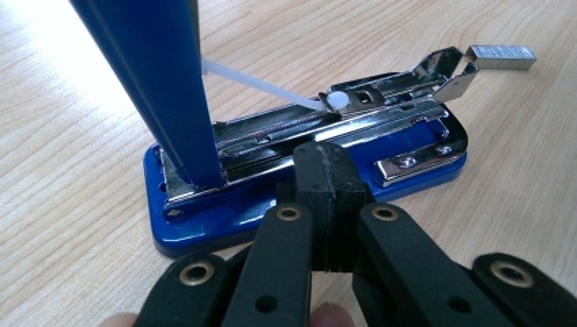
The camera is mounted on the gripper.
Depth of the spot at 483,93 from the viewer?
roughly 16.5 centimetres
the depth at the spot at 562,68?
roughly 18.1 centimetres
what's the real distance the spot at 483,93 to the blue stapler at 257,206
roughly 14.6 centimetres
